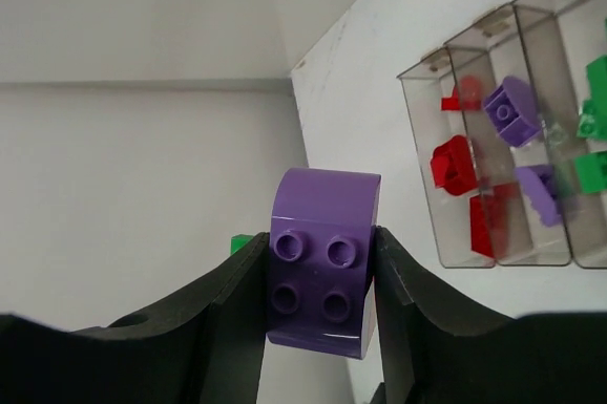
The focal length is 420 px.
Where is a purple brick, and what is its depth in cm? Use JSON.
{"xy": [538, 181], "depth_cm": 37.6}
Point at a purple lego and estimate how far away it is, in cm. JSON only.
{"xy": [326, 211], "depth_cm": 12.5}
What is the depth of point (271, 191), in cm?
88.4
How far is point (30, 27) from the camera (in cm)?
53.2
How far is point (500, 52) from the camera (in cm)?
43.2
